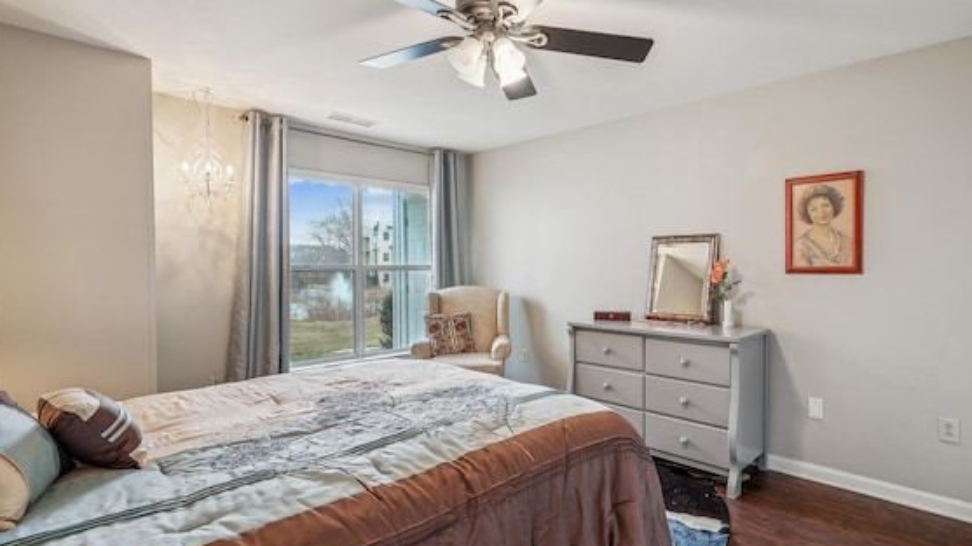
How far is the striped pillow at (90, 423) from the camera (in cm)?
132.0
